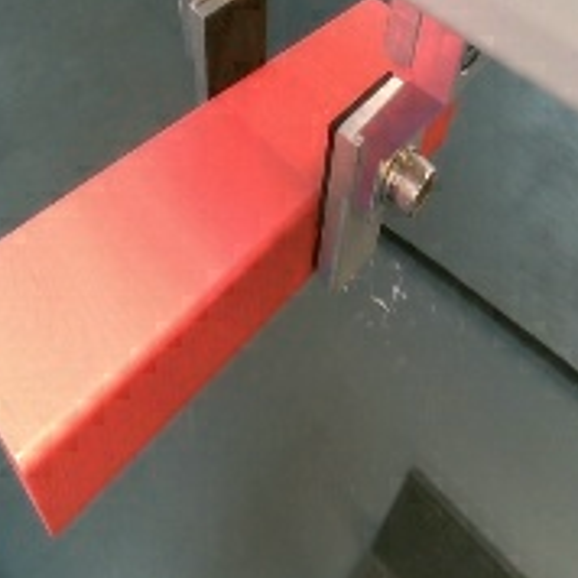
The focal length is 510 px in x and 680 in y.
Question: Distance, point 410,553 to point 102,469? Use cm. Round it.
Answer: 20 cm

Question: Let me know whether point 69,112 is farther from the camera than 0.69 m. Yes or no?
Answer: no

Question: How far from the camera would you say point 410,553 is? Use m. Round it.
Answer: 0.25 m

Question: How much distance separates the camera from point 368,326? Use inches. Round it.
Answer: 14 in

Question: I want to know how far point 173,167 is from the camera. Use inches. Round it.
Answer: 5 in

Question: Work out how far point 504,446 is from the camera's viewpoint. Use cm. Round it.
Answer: 30 cm

